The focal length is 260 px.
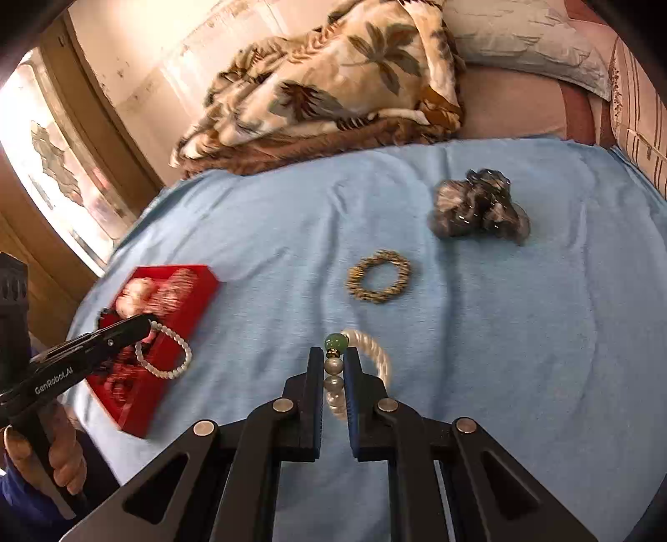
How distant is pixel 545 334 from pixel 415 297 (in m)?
0.120

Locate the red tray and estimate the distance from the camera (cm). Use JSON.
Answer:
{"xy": [141, 402], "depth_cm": 20.3}

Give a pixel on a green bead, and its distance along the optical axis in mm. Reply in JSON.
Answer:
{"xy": [336, 343], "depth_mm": 120}

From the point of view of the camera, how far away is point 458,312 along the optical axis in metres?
0.188

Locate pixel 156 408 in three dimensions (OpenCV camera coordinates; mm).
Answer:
(-196, 137, 217)

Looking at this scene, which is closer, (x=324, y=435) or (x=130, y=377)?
(x=324, y=435)

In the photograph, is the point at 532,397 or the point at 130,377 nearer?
the point at 532,397

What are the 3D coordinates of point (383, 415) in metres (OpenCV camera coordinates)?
(0.017, 0.039, 0.070)

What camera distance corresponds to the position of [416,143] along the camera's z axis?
408mm

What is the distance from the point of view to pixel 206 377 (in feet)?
0.749

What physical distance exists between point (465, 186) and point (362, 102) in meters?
0.296

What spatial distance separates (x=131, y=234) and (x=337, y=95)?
72.1 cm

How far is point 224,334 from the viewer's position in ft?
0.849

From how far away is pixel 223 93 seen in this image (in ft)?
1.980

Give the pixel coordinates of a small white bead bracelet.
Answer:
(167, 355)

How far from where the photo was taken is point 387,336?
0.650ft

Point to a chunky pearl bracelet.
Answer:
(371, 355)

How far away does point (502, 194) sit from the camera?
0.626 ft

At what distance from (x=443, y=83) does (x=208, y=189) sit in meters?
0.589

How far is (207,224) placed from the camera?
1.510 feet

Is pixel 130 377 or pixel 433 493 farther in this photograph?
pixel 130 377
